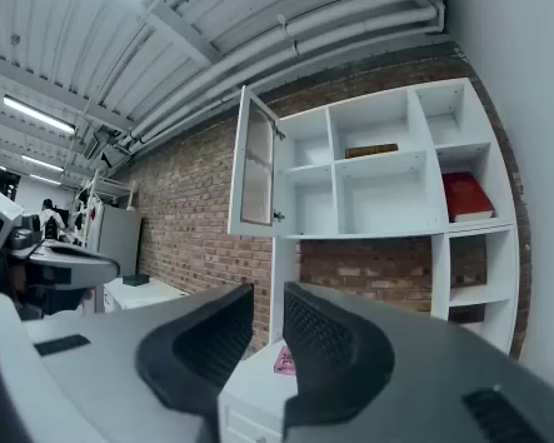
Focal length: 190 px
[INFO] depth diff the spot at pixel (210, 265) - the spot at pixel (292, 159): 0.41 meters
[INFO] depth diff the spot at pixel (171, 253) - the spot at pixel (429, 218): 1.05 meters
[INFO] the spot at pixel (220, 172) depth from viewpoint: 1.55 meters
[INFO] lens-to-spot at pixel (211, 147) distance: 1.67 meters
[INFO] distance between the spot at pixel (211, 147) and the spot at pixel (429, 218): 1.76 meters
[INFO] est. distance the spot at pixel (292, 159) to the spot at pixel (210, 265): 1.04 meters
[INFO] the spot at pixel (145, 39) depth estimate: 1.01 meters
